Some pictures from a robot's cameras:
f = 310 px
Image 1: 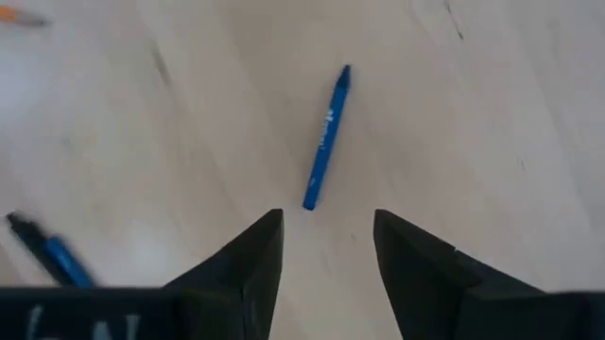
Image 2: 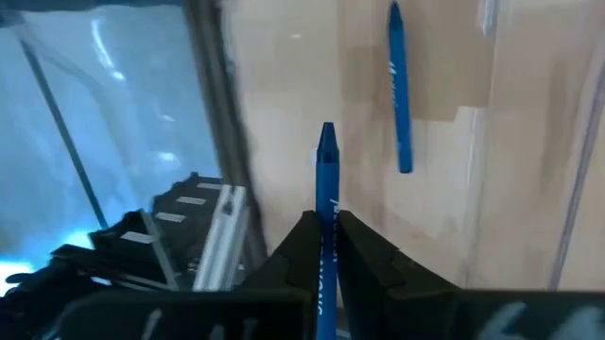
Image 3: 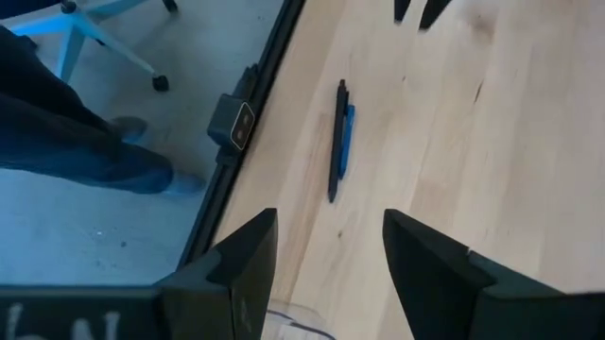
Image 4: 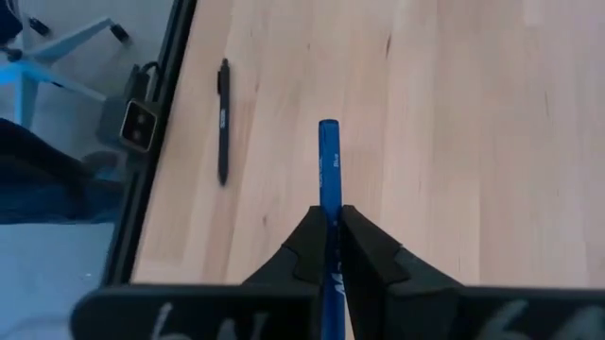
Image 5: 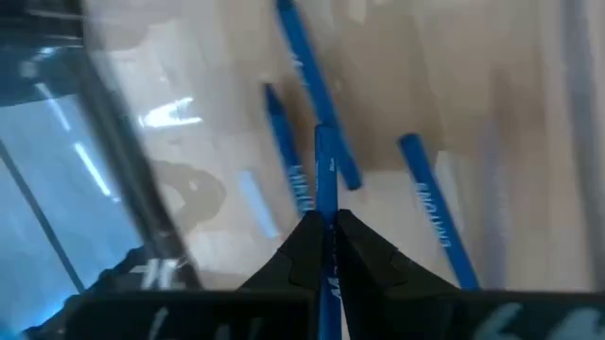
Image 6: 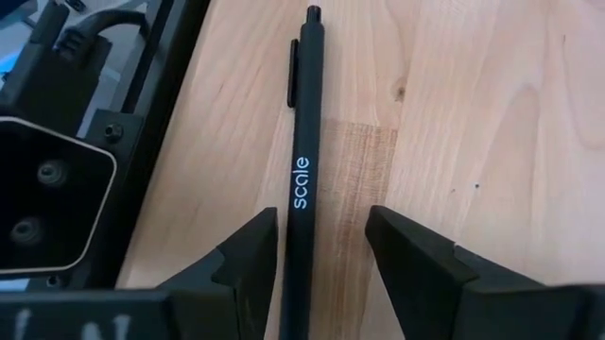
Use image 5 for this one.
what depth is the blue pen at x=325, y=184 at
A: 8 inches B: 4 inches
B
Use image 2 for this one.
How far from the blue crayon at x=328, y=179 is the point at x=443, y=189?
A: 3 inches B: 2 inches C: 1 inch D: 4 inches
D
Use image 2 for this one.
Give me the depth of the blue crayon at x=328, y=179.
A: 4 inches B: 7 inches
A
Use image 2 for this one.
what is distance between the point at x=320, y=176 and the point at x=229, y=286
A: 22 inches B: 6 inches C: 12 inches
B
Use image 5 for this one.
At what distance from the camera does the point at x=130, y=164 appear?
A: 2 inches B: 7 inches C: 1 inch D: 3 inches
B
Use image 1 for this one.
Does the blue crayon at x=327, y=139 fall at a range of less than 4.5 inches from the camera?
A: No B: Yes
A
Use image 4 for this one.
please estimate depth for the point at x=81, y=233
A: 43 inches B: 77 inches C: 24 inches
A
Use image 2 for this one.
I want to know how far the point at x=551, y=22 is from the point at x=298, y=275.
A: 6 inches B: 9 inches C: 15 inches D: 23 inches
A
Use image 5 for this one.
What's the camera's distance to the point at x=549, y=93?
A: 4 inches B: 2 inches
A
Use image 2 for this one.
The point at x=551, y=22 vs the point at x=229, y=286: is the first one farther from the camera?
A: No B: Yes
A
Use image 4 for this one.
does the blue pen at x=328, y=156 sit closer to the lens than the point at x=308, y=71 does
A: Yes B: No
A
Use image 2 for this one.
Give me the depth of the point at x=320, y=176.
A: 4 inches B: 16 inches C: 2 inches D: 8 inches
A
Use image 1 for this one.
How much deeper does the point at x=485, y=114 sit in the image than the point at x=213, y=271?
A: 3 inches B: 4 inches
B
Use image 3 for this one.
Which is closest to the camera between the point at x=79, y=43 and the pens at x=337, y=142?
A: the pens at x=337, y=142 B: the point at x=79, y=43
A
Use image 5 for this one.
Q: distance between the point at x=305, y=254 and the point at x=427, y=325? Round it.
1 inch.
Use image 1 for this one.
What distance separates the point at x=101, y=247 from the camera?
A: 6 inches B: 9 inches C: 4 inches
B
